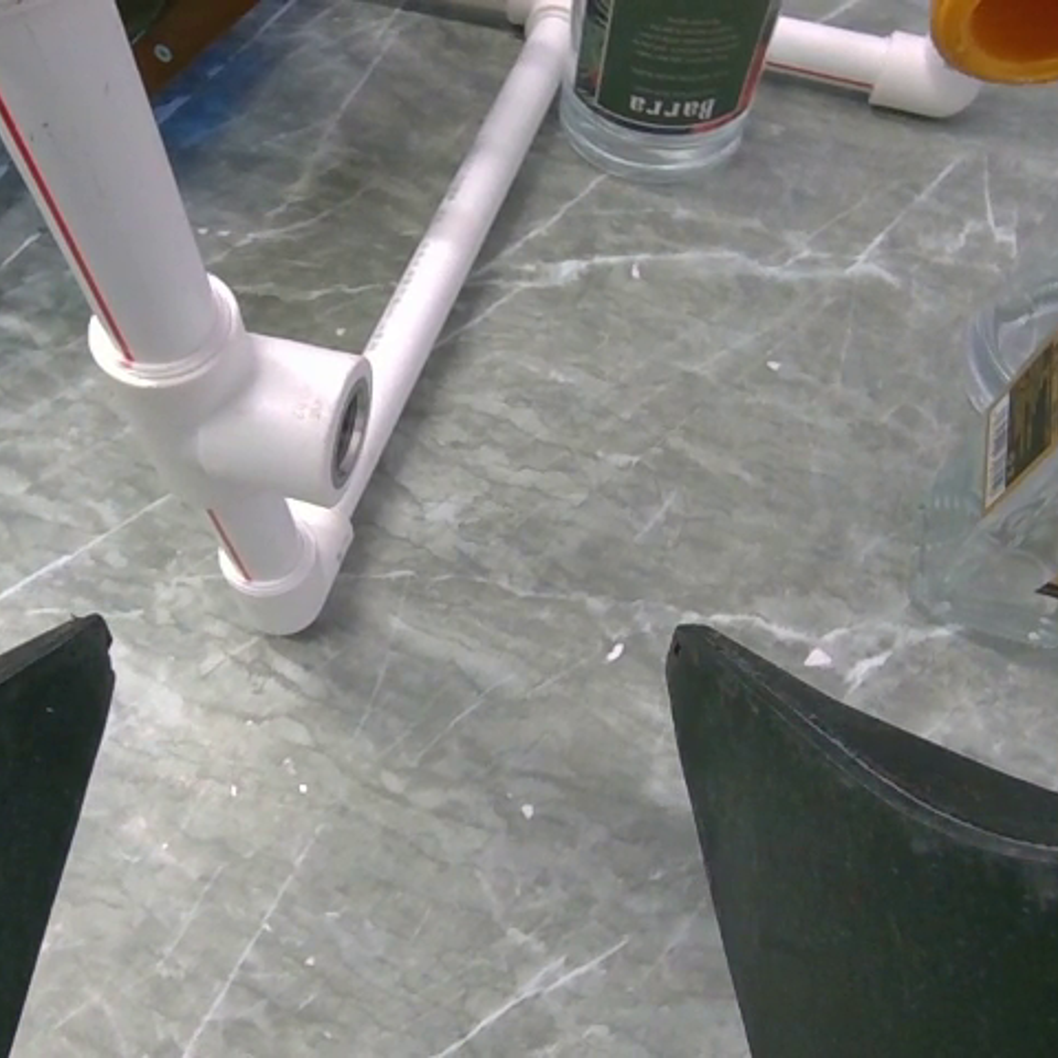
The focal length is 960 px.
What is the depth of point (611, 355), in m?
0.421
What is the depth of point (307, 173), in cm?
47.9
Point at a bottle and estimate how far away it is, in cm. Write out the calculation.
Pixel: (666, 54)
Edges: (563, 91), (752, 91)
Span in the image = 752 - 563 = 189 px
Physical span ~ 8.6 cm
Distance from the camera = focal length * physical span / span in the image = 960 * 8.6 / 189 = 43.7 cm
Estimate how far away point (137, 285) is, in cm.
18.5
